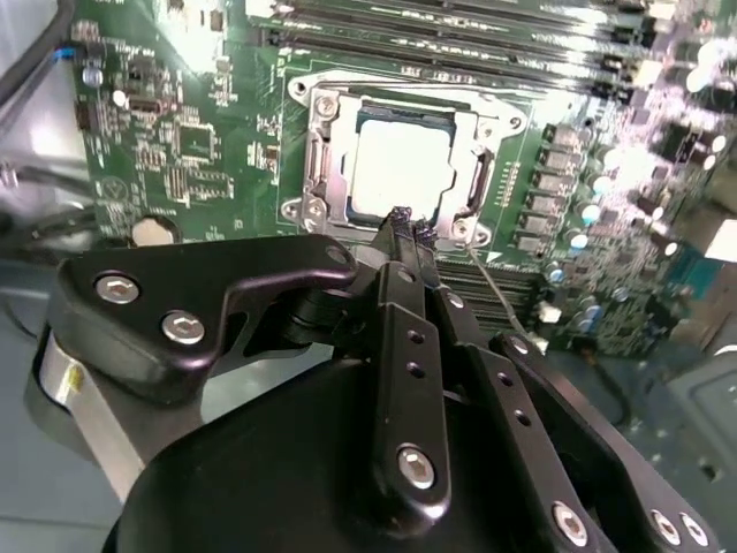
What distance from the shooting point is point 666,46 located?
0.170m

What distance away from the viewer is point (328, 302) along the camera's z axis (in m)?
0.109

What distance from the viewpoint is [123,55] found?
188mm

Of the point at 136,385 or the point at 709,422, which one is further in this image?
the point at 709,422

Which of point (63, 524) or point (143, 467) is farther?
point (63, 524)

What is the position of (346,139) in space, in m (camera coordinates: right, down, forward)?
(-0.009, -0.057, 0.196)

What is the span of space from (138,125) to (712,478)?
27.9cm

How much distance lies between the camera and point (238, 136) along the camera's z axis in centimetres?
20.3

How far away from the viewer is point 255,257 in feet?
0.313

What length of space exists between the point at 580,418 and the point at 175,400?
81 mm

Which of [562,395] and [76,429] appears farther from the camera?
[562,395]

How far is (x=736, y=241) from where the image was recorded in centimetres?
19.3

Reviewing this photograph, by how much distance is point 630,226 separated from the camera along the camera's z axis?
0.726 ft

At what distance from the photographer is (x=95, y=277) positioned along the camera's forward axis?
0.234 feet

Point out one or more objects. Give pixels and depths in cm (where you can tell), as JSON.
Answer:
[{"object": "cpu cover", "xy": [320, 163], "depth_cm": 20.3}, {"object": "thin wire locking lever", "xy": [495, 289]}]

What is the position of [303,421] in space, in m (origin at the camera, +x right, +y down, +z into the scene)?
(-0.010, 0.023, 0.070)

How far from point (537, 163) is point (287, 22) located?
12.2cm

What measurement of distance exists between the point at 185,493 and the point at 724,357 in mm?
235
